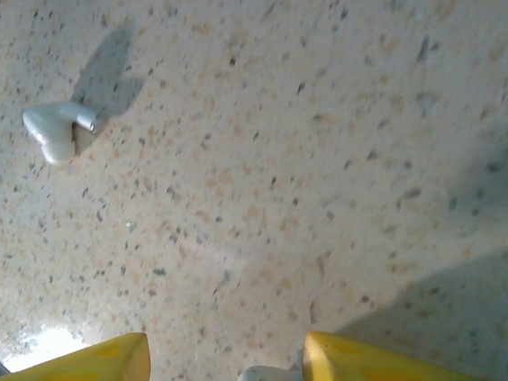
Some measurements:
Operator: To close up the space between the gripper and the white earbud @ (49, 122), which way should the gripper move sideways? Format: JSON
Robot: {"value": "left"}
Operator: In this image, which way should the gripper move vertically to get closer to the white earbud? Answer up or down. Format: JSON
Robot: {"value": "up"}
